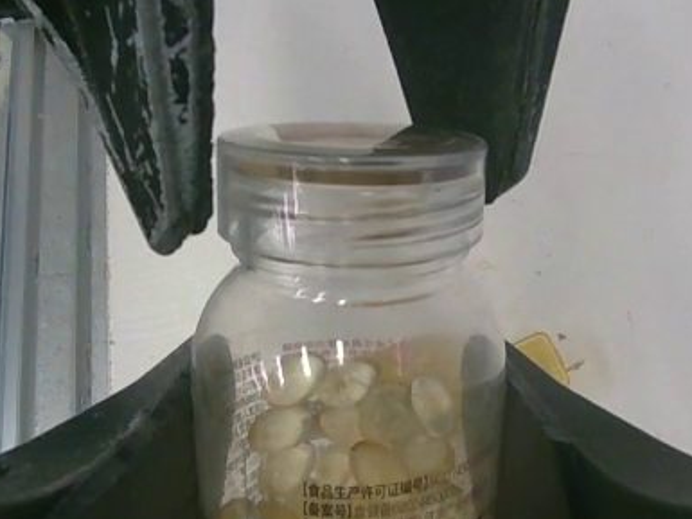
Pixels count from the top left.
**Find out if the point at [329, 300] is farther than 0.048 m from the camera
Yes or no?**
Yes

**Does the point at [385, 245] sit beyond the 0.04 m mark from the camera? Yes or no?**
Yes

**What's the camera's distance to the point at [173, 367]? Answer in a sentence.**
The point at [173, 367] sits 0.119 m from the camera.

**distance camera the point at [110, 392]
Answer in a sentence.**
The point at [110, 392] sits 0.360 m from the camera.

